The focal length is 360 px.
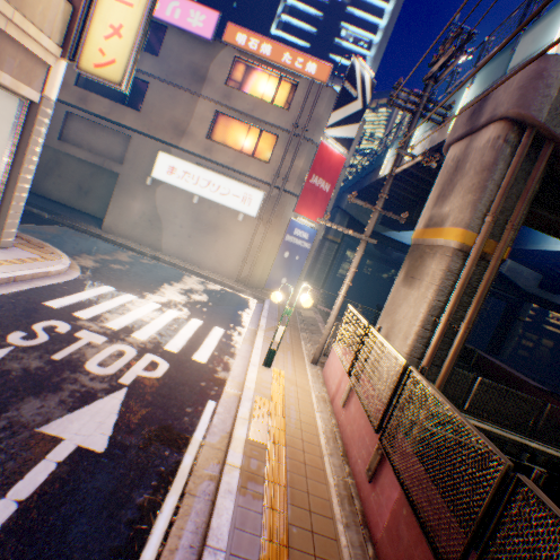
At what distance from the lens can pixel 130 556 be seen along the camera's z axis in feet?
11.9

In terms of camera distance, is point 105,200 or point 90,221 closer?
point 90,221

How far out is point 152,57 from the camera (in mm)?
19338

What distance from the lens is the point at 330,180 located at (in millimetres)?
21791

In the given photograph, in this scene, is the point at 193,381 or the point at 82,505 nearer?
the point at 82,505

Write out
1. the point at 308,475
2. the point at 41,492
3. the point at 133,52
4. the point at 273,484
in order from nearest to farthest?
the point at 41,492 < the point at 273,484 < the point at 308,475 < the point at 133,52

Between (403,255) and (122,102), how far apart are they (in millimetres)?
65452

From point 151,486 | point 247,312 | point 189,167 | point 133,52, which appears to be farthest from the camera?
point 189,167

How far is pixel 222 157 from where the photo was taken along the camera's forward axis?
19.9 meters

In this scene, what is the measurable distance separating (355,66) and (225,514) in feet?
72.1

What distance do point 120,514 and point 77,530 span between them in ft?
1.48

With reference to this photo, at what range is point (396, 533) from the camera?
427 cm

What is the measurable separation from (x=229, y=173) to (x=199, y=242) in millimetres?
4199

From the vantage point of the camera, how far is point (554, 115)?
26.5 ft

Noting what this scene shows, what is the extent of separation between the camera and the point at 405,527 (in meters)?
4.14

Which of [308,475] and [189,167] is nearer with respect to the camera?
[308,475]

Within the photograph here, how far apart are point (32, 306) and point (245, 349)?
17.8 feet

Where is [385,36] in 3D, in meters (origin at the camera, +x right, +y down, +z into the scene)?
(13.25, -30.53, 45.22)

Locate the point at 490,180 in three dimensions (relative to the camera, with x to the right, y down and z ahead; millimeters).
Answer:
(5129, -2435, 8763)

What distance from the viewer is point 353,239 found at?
6916 centimetres

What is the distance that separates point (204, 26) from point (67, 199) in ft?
46.8

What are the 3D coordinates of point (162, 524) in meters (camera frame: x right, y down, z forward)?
(-1.33, 2.76, 4.09)

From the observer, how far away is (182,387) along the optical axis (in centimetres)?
720
